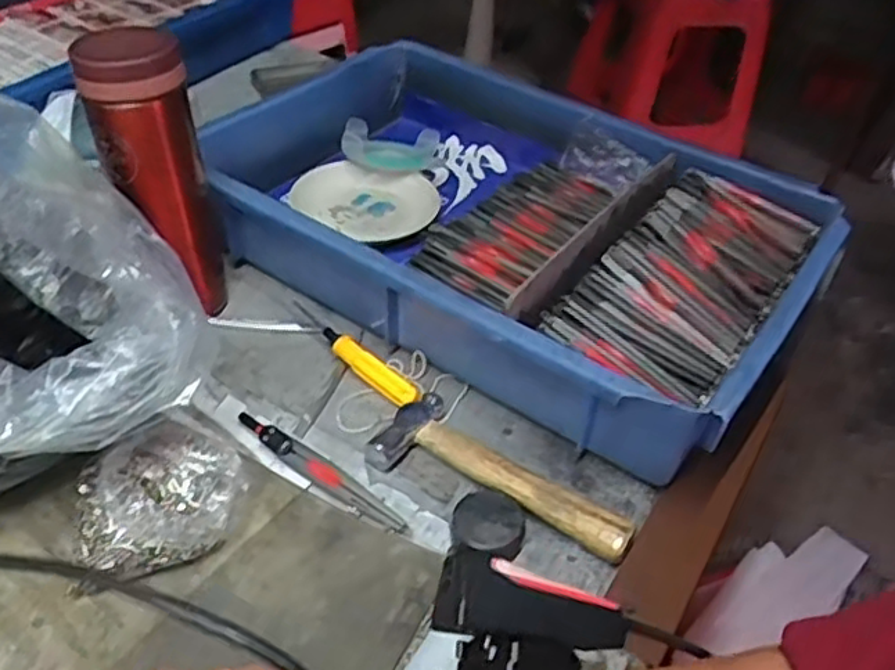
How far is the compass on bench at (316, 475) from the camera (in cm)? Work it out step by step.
Edges: (237, 416), (407, 530)
True size across the line of sight: about 12.0 cm
Size in the image = sqrt((407 - 237)^2 + (530 - 416)^2) = 205 px
Focal length: about 810 px
Distance from the camera = focal length * true size / size in the image = 810 * 12.0 / 205 = 47.4 cm
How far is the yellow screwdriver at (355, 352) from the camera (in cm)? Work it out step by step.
Edges: (294, 304), (421, 396)
True size across the line of sight: about 10.4 cm
Size in the image = sqrt((421 - 294)^2 + (396 - 304)^2) = 157 px
Distance from the camera = focal length * true size / size in the image = 810 * 10.4 / 157 = 53.7 cm
